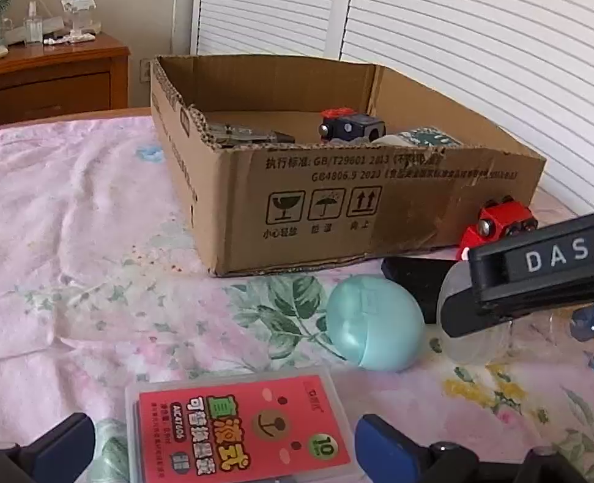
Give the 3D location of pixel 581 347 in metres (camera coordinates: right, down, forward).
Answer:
(0.196, 0.061, 0.259)

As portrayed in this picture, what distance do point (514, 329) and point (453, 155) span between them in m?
0.111

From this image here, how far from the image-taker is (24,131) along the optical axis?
0.379 m

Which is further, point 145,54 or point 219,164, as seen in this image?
point 145,54

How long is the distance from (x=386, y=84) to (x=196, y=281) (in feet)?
1.152

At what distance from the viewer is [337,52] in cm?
88.5

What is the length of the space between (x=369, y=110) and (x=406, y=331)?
361 millimetres

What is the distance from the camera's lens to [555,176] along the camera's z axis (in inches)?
22.51

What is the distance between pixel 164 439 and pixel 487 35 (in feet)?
2.273

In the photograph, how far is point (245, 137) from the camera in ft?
1.150

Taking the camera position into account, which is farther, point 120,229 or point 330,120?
point 330,120

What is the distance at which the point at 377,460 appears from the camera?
11.8 centimetres

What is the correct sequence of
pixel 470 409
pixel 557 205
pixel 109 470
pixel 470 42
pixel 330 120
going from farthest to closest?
pixel 470 42, pixel 557 205, pixel 330 120, pixel 470 409, pixel 109 470

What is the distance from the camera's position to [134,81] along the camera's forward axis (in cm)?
147.8

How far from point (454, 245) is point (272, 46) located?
94.6cm

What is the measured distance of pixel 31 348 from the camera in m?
0.182

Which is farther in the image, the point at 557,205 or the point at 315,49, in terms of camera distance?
the point at 315,49

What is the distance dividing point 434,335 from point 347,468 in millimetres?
106

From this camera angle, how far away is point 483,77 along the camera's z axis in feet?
2.076

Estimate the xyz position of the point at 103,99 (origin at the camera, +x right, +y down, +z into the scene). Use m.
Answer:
(-0.483, -0.385, 1.070)

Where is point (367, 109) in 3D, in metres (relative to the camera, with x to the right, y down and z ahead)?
(0.085, -0.154, 0.512)

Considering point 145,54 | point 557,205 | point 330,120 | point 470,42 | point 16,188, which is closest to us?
point 16,188

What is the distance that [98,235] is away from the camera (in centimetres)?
26.2
